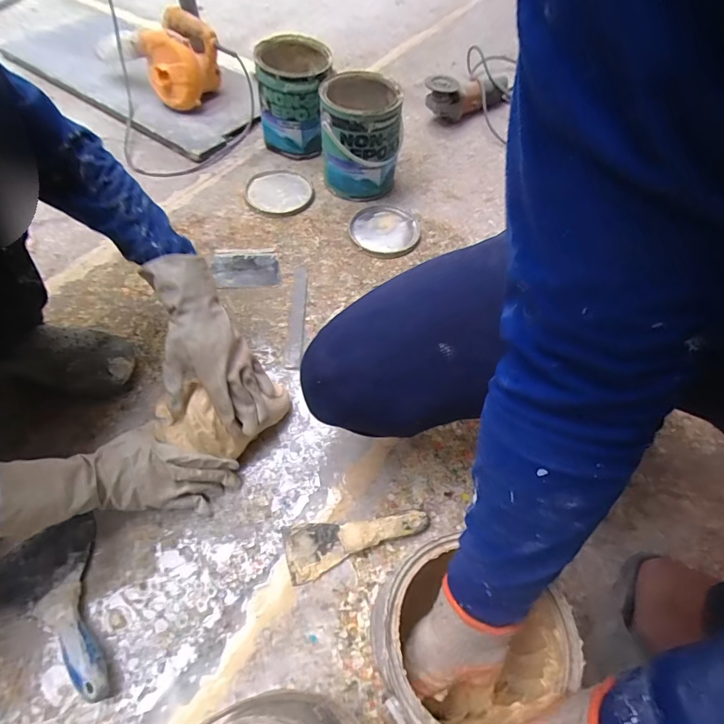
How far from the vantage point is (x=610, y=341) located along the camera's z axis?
0.203m

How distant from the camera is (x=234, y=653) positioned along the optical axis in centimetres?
50.3

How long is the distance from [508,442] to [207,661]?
467 mm

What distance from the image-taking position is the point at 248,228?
2.997 ft

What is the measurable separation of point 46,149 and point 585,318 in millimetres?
644

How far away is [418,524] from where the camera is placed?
0.562 m

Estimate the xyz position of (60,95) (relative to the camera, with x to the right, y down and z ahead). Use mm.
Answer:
(-959, -848, 1335)

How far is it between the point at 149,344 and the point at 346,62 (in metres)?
1.298

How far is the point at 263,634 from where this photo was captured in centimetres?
51.4

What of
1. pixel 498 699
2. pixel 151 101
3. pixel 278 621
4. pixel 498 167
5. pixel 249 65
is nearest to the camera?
pixel 498 699

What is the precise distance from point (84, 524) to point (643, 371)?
2.226 feet

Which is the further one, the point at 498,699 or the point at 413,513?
the point at 413,513

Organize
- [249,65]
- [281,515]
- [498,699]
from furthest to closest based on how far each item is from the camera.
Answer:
[249,65] → [281,515] → [498,699]

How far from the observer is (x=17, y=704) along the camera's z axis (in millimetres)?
480

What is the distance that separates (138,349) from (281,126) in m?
0.640

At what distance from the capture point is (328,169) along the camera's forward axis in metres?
0.928

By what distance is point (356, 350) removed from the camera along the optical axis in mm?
427

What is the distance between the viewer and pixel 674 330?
0.637ft

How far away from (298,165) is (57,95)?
0.939 meters

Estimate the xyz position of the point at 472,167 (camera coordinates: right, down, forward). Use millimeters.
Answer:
(286, -504, 1087)

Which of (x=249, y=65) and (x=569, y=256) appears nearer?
(x=569, y=256)

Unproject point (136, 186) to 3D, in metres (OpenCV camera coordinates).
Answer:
(-0.317, -0.248, 0.591)

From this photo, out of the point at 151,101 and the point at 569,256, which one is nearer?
the point at 569,256
